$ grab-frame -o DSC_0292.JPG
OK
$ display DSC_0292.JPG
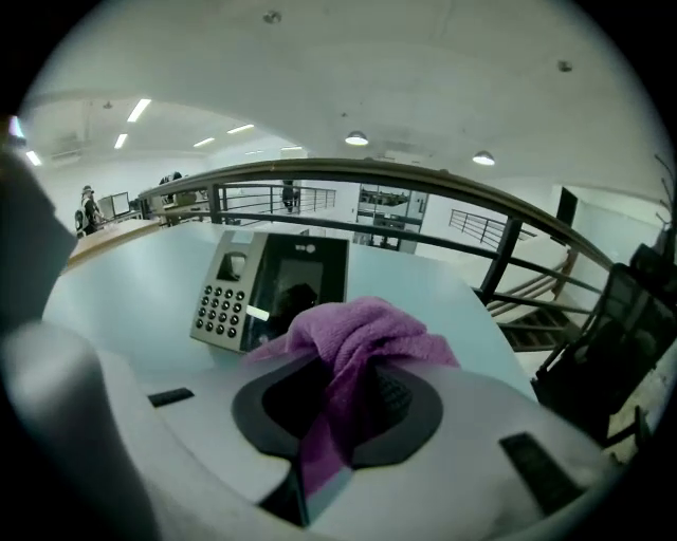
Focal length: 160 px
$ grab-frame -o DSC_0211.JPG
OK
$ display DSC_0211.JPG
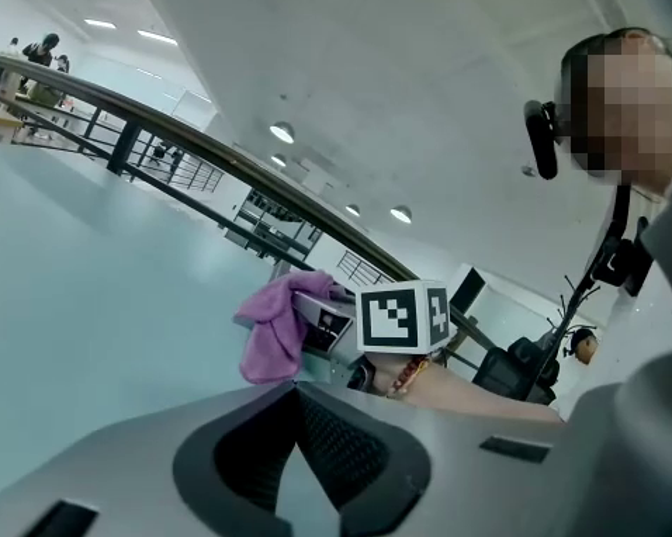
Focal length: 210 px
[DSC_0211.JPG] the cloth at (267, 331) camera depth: 10.8 inches.
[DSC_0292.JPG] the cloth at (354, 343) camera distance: 3.4 inches.
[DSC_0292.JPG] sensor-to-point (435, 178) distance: 16.4 inches.
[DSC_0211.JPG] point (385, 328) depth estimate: 7.5 inches.
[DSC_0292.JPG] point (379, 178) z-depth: 18.4 inches.
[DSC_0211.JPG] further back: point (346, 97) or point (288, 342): Point (346, 97).
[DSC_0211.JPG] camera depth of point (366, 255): 34.4 inches.
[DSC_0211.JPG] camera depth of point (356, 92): 118.1 inches.
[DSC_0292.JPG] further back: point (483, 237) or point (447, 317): Point (483, 237).
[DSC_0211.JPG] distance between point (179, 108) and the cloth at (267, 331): 237.9 inches.
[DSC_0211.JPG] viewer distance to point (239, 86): 122.0 inches.
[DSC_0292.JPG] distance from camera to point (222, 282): 5.7 inches.
